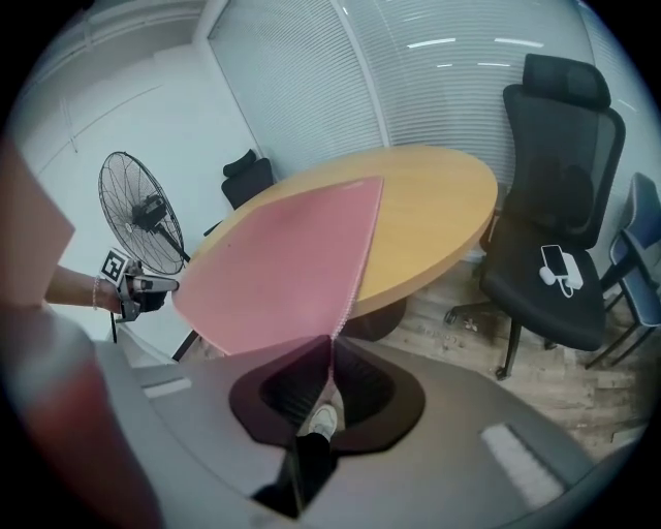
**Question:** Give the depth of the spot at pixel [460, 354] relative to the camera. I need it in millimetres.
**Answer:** 570 mm

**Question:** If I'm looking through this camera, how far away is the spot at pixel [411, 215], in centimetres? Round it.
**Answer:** 18 cm

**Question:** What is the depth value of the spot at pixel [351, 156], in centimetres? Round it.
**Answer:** 70 cm

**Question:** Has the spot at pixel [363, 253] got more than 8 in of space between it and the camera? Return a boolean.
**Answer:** false

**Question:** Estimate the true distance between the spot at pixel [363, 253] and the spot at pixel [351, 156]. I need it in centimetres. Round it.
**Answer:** 77 cm

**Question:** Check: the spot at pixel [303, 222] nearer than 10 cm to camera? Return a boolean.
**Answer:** false

